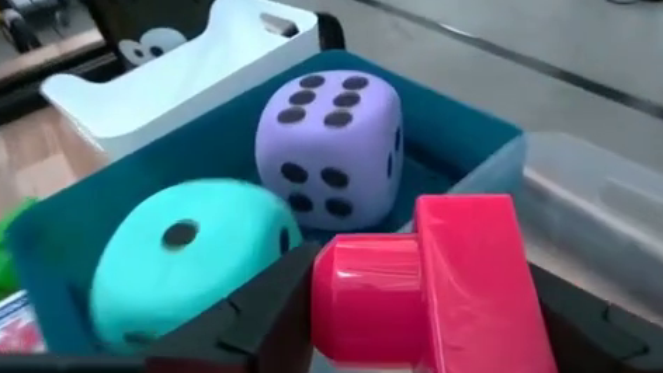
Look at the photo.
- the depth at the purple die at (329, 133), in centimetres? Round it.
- 25 centimetres
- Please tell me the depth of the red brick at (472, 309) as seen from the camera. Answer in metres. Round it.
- 0.07 metres
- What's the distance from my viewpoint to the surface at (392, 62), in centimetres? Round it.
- 210 centimetres
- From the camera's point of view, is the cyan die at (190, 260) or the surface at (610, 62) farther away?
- The surface at (610, 62)
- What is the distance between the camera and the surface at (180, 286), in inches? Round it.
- 8 inches
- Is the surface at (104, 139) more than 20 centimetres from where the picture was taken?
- Yep
